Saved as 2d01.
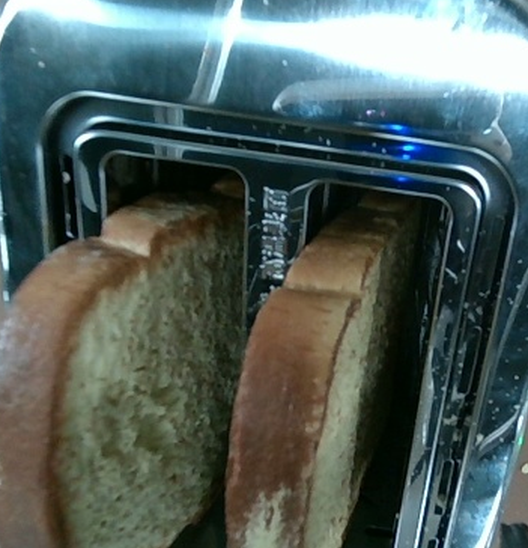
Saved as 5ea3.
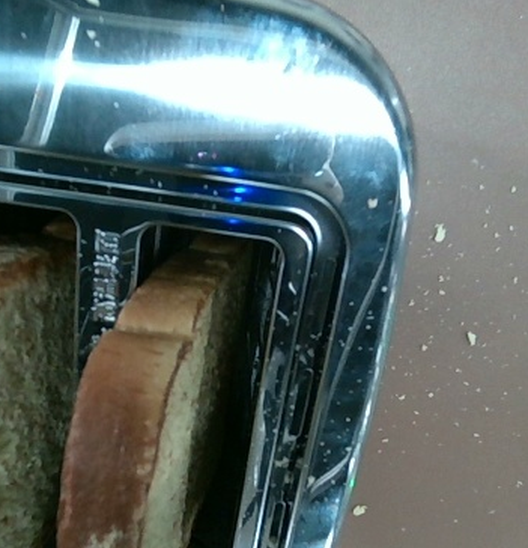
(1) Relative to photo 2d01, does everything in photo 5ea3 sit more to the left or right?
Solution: Left
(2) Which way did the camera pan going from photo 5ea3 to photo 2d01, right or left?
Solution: Left
